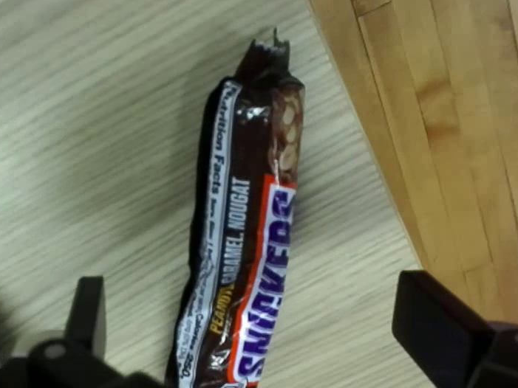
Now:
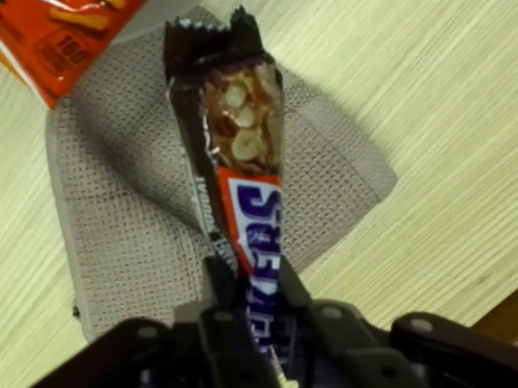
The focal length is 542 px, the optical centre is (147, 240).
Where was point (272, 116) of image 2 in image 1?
moved
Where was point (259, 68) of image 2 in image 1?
moved
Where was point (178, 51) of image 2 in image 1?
moved
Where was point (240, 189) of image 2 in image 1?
moved
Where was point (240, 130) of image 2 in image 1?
moved
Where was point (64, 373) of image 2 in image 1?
on the gripper
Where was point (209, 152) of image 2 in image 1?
moved
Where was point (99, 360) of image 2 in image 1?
on the gripper
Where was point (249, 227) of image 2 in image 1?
moved
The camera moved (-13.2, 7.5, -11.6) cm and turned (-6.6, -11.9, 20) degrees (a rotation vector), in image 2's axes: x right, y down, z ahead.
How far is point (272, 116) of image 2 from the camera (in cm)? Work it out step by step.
Match in image 1: it moved, so can't triangulate
Estimated depth ≈ 13.2 cm
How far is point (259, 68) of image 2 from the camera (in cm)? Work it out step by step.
Match in image 1: it moved, so can't triangulate
Estimated depth ≈ 12.9 cm
